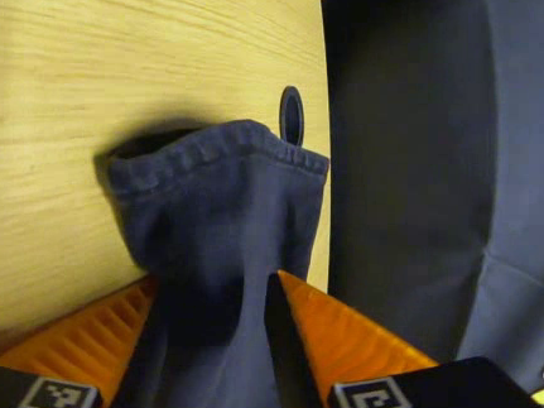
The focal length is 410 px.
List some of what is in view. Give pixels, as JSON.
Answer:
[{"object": "dark jeans", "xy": [213, 215]}]

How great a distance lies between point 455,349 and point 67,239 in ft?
1.545

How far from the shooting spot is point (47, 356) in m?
0.085

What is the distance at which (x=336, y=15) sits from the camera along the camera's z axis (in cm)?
37.9

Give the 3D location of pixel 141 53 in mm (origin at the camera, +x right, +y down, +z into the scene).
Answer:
(-46, -59, 127)

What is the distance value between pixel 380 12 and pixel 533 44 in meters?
0.169

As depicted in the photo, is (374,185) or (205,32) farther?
(374,185)

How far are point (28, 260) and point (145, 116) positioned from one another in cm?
7.1

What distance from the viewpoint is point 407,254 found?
1.373 feet

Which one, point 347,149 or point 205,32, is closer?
point 205,32

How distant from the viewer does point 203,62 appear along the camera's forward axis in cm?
16.6

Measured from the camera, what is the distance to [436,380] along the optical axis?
8.0cm

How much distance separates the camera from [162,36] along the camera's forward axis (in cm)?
13.6

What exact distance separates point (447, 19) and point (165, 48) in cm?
32.7

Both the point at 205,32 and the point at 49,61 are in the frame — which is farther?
the point at 205,32

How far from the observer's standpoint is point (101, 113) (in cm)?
11.5

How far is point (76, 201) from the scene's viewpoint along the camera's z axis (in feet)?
0.363

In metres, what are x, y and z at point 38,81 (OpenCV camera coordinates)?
(-0.062, -0.035, 0.090)
